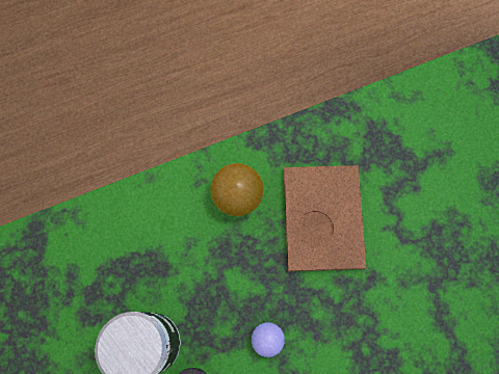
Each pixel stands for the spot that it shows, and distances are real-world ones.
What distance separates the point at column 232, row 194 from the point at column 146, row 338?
19 cm

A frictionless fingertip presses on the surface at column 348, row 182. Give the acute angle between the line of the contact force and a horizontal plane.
90 degrees

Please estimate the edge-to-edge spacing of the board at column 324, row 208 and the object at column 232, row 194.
3 cm

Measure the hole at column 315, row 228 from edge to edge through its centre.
5 cm

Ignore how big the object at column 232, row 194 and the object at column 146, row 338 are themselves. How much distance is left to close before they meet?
14 cm

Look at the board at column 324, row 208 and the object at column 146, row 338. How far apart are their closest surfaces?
15 cm

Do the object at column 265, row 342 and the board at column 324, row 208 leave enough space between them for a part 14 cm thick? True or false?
false

